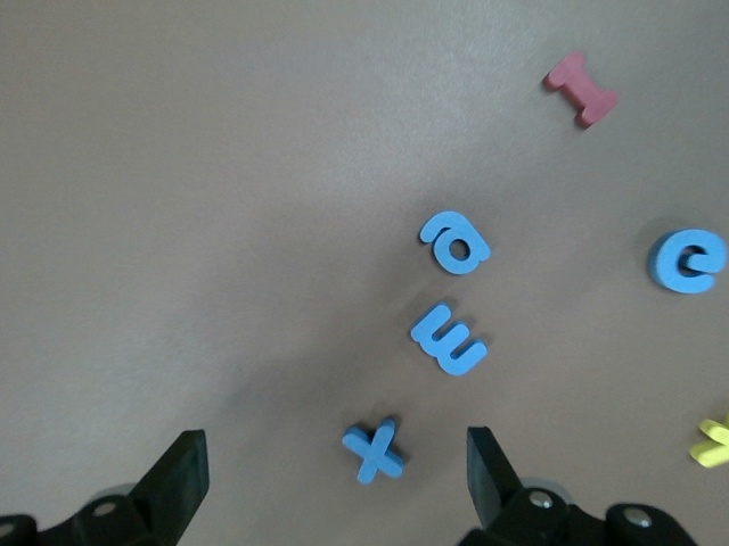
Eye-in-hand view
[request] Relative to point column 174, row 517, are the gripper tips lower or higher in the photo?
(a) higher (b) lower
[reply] a
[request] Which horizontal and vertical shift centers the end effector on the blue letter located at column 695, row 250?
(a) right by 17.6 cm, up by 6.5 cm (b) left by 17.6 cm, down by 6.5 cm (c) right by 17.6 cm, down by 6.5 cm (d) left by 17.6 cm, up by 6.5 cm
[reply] a
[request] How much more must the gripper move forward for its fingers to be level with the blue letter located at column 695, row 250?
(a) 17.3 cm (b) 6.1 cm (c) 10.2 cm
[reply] b
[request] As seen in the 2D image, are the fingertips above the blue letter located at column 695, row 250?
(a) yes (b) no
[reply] b
